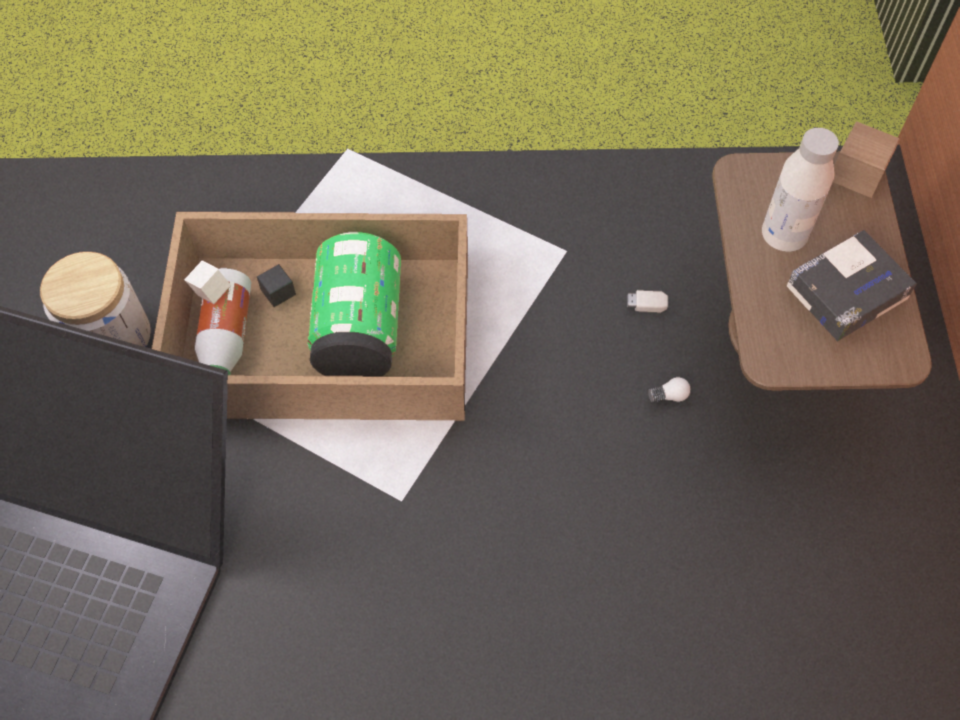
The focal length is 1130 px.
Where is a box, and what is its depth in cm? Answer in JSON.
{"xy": [851, 285], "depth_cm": 102.0}
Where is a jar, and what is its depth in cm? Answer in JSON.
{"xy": [94, 298], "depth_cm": 108.1}
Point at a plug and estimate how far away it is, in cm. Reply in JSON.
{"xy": [648, 301], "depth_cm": 118.4}
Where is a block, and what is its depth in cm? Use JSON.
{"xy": [276, 285], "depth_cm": 117.5}
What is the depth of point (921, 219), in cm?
124.2
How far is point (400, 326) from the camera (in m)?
1.182
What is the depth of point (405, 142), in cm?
227.5
